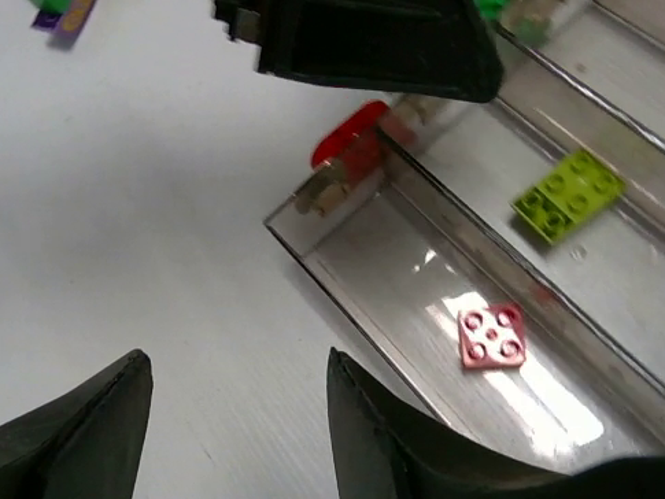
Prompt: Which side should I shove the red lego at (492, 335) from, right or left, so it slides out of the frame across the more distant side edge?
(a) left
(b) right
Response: b

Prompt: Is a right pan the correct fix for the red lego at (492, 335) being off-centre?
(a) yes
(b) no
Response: a

